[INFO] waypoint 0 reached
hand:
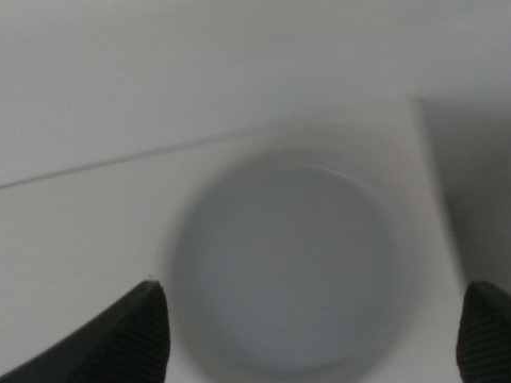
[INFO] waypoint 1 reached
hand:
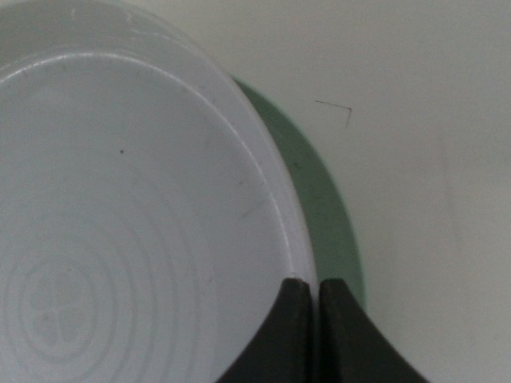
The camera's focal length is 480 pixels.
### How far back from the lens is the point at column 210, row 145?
154 millimetres

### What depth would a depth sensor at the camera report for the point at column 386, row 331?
164 millimetres

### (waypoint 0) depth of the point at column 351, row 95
390 millimetres

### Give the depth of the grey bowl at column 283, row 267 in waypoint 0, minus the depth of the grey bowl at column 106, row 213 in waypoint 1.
208 millimetres

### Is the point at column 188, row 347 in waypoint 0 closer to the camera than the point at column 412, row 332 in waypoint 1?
Nope

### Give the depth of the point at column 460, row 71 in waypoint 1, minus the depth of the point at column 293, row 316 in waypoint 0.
-197 millimetres

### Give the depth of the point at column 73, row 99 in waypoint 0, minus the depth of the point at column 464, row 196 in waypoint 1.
161 millimetres

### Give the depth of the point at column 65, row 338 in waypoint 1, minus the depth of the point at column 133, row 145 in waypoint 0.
-236 millimetres

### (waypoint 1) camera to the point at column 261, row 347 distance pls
85 millimetres

